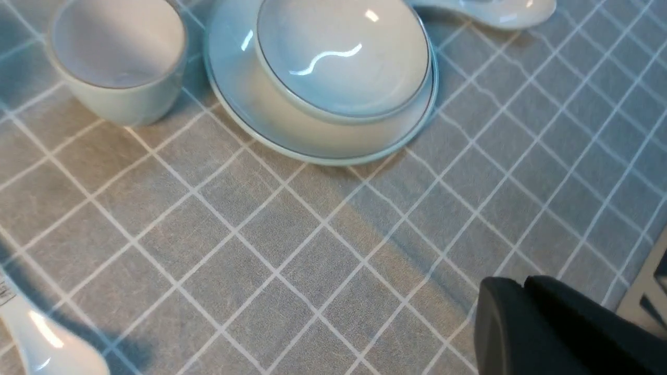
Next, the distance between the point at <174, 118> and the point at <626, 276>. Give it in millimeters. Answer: Approximately 377 millimeters
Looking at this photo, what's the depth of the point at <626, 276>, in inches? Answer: Approximately 15.2 inches
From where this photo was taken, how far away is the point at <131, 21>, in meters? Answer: Approximately 0.295 meters
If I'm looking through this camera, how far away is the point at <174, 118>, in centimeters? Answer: Approximately 34.5 centimeters
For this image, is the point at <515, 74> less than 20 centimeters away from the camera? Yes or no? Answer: No
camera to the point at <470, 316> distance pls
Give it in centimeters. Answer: Approximately 34.2 centimeters
